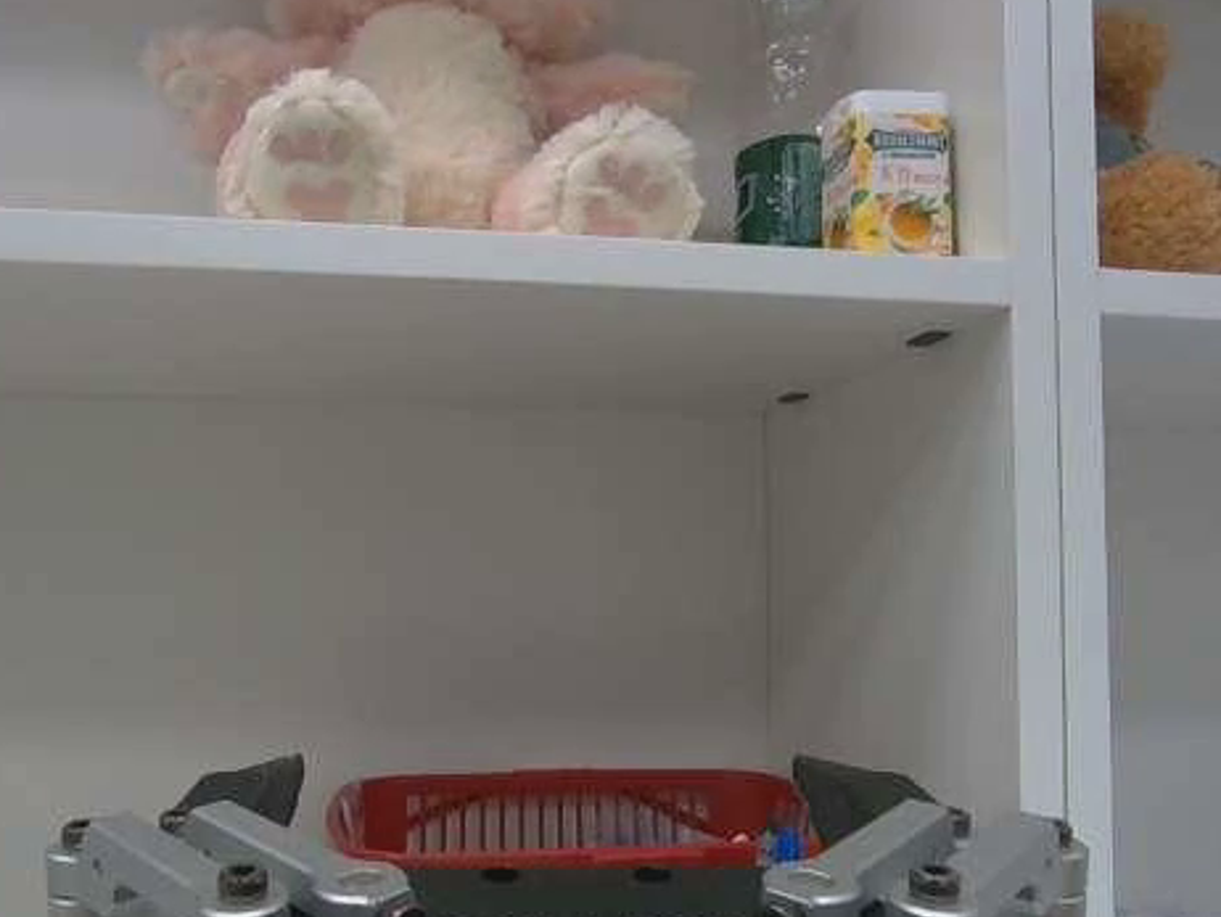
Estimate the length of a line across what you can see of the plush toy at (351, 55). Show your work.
Actual size ≈ 24.5 cm
Edges: (152, 46), (680, 70)
Size in pixels = √((680 − 152)² + (70 − 46)²) = 529 px
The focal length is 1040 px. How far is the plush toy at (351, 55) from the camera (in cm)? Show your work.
Depth = focal length × actual size / size in pixels = 1040 × 24.5 / 529 = 48.2 cm
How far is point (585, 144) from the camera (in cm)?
39.2
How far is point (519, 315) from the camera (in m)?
0.403
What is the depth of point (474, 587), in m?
0.591
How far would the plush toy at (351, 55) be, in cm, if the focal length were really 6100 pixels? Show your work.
Depth = focal length × actual size / size in pixels = 6100 × 24.5 / 529 = 282.5 cm
